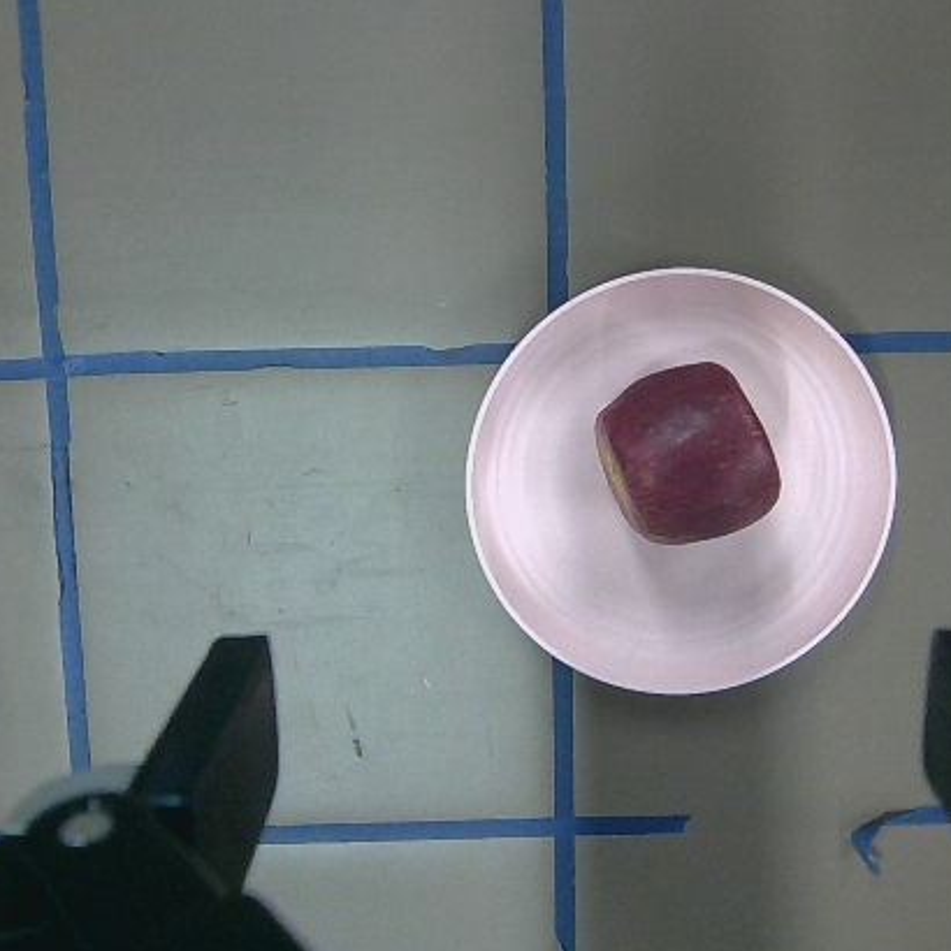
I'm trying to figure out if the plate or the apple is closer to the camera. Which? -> The apple.
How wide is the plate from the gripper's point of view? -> 19.5 centimetres.
